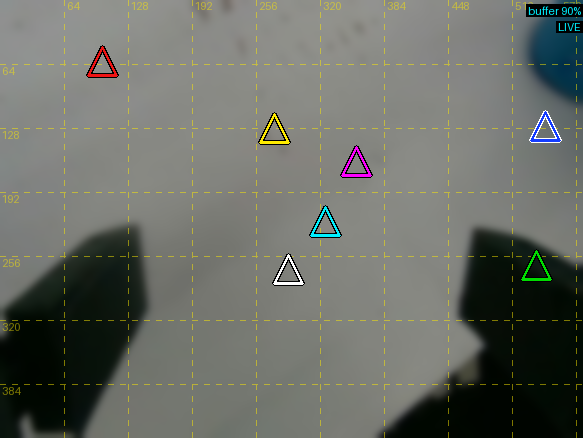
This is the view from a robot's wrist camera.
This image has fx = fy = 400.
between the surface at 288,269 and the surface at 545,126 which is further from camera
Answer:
The surface at 545,126.
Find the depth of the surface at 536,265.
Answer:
78 mm.
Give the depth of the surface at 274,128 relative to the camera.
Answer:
194 mm.
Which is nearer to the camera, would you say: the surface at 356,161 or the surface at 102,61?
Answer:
The surface at 102,61.
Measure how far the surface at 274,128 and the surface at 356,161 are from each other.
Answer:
46 mm.
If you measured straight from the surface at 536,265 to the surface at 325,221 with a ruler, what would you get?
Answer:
128 mm.
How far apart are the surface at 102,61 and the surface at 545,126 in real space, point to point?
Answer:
243 mm.
